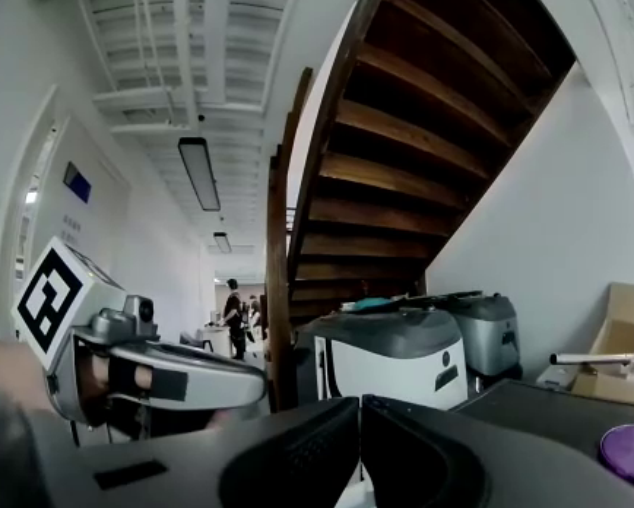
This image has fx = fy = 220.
How far does the camera sit from the wooden staircase at (399,95)? -> about 0.92m
From the camera's point of view, is the machine at (392,358) more than 0.32m away? Reply YES or NO. -> YES
Let me know the depth of the surface at (440,145). -> about 1.12m
What's the range from the camera to the surface at (205,156)? -> about 1.62m
